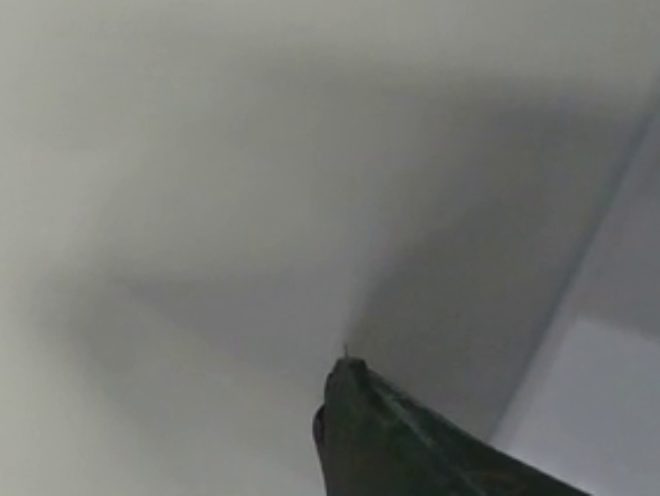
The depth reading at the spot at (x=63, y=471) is 20 centimeters.
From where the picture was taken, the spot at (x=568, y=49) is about 14 centimeters away.
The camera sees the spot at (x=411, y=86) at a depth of 15 centimeters.
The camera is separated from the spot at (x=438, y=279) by 16 centimeters.
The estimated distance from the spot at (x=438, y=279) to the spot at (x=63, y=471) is 9 centimeters.
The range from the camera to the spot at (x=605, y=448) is 16 centimeters.
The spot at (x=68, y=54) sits 18 centimeters from the camera.
